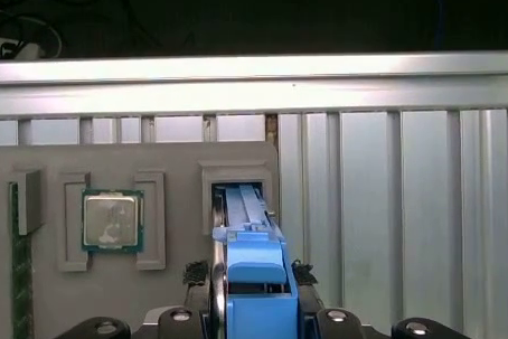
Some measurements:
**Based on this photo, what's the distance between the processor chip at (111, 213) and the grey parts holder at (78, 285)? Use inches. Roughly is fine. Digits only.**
2

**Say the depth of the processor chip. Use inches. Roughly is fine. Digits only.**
10

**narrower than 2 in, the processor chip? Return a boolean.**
True

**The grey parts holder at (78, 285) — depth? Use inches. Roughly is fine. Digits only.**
11

